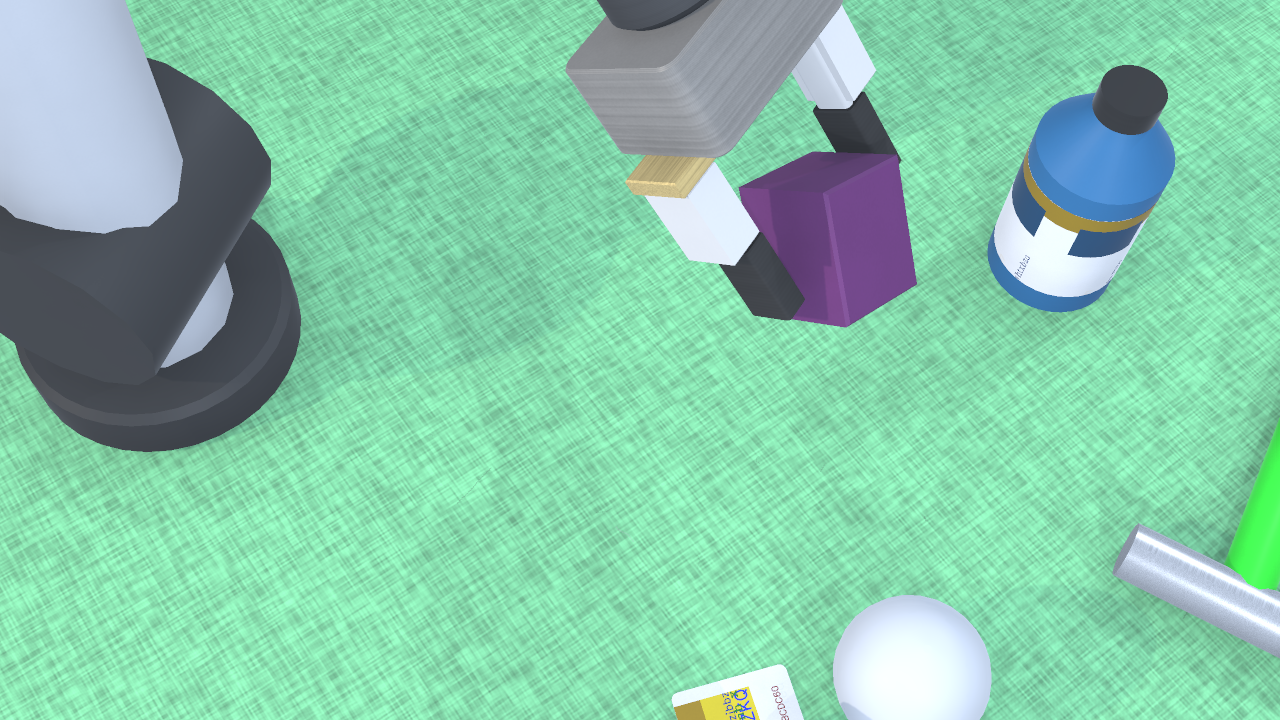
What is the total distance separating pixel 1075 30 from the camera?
84.6 centimetres

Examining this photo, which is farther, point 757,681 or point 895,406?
point 895,406

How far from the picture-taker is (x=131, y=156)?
0.560 metres

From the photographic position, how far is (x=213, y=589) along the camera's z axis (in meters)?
0.659

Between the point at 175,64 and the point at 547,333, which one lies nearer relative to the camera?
the point at 547,333

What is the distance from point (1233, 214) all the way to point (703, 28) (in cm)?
50.4

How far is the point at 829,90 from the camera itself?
45.1 cm

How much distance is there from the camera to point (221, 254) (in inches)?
25.20

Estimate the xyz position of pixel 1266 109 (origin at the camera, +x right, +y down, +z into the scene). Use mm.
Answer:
(358, -143, 821)

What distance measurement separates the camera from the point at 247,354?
2.232ft

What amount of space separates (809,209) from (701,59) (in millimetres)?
74

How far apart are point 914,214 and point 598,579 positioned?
0.883 feet

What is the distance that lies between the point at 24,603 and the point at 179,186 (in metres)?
0.208

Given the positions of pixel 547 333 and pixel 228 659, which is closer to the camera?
pixel 228 659

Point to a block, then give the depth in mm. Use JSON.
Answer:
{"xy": [837, 231], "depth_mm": 438}

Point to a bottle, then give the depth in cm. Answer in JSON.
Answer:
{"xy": [1083, 192], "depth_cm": 66.6}

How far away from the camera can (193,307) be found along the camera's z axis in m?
0.633

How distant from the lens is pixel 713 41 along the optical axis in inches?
15.20

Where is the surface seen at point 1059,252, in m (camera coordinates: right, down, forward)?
(0.206, -0.053, 0.705)
